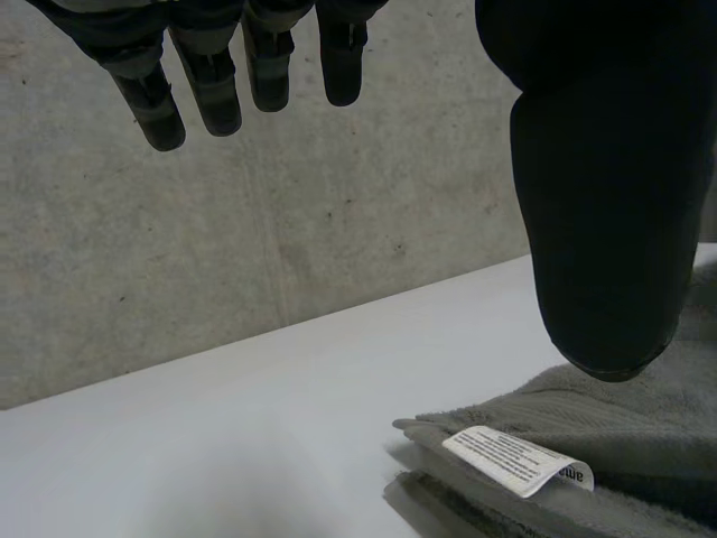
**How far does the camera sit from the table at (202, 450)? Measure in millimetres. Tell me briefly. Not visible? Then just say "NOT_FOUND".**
Looking through the camera, the table at (202, 450) is about 398 millimetres away.

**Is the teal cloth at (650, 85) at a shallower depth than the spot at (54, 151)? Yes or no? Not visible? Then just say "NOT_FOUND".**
NOT_FOUND

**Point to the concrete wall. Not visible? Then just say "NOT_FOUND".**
(280, 246)

